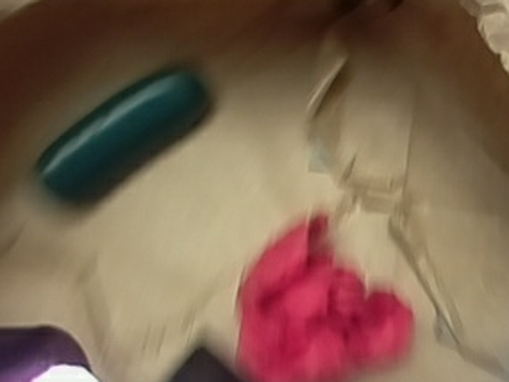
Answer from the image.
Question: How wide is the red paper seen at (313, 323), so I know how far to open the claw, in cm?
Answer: Something like 4.6 centimetres.

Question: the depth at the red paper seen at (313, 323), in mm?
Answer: 181 millimetres.

